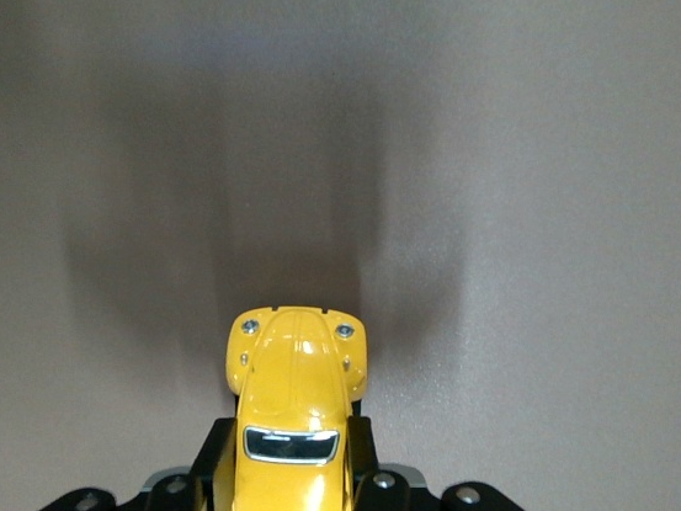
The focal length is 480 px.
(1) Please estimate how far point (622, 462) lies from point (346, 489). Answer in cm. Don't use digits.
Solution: Eleven centimetres
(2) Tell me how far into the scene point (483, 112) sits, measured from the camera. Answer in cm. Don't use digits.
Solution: Sixteen centimetres
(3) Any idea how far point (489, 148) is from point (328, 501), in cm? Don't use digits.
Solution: Twelve centimetres
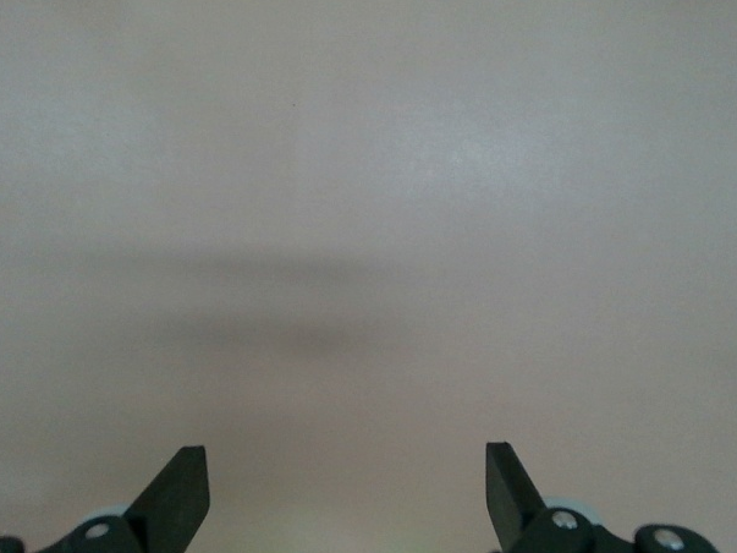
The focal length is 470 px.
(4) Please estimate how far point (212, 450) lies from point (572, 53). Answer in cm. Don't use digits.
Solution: Seventy-one centimetres
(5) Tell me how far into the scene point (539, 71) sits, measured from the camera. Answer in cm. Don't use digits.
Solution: Fifty-seven centimetres
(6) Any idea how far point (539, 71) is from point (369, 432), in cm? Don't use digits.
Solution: Fifty-two centimetres
